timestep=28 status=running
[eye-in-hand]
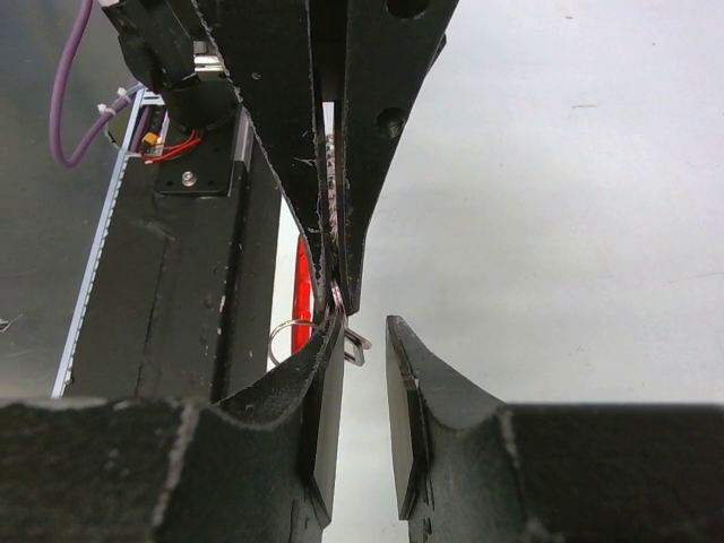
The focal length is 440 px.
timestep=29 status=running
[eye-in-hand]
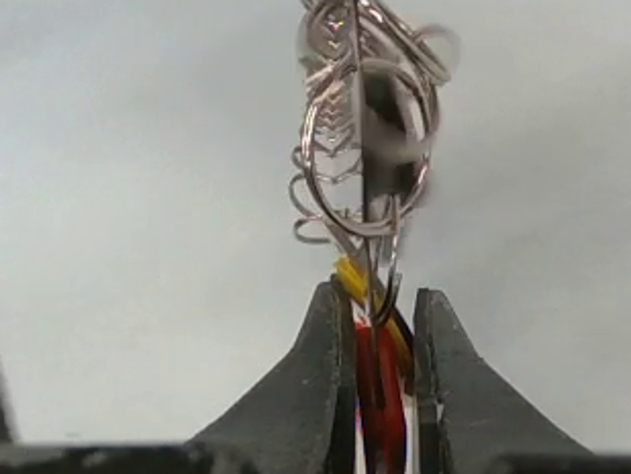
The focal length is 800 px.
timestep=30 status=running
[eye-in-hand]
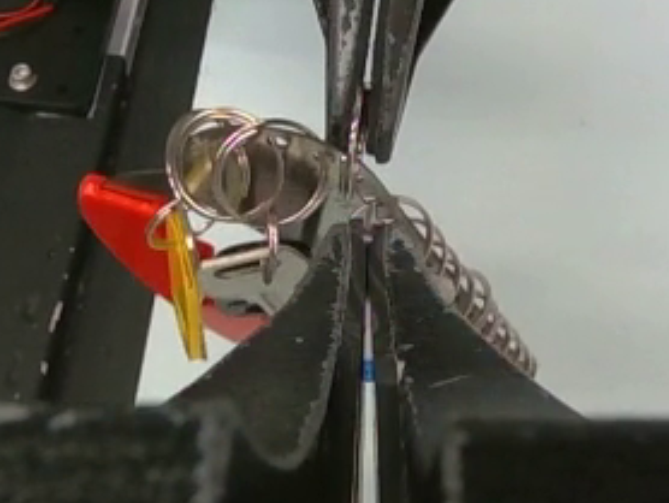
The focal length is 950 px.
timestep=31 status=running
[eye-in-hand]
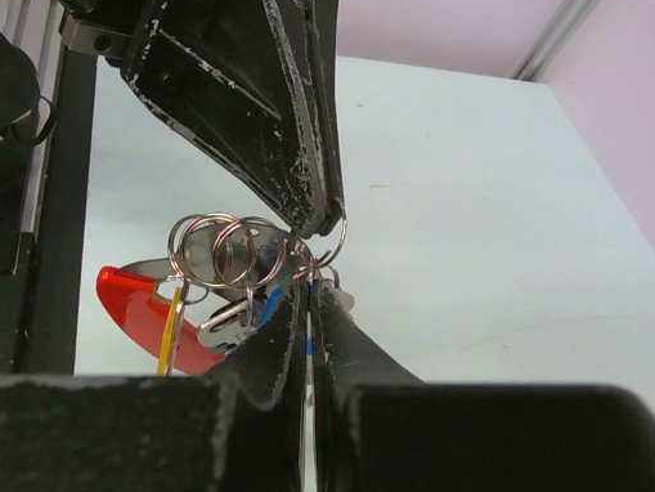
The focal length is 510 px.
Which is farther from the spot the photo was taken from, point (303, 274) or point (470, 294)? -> Point (470, 294) is the more distant one.
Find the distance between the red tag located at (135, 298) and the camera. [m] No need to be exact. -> It's 0.19 m away.
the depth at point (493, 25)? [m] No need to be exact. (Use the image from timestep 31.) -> Close to 0.77 m.
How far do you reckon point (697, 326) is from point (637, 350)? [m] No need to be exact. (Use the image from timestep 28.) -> 0.06 m
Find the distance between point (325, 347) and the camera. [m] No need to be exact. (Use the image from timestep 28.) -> Maybe 0.11 m.
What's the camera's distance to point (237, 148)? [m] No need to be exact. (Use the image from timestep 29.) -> Depth: 0.37 m.
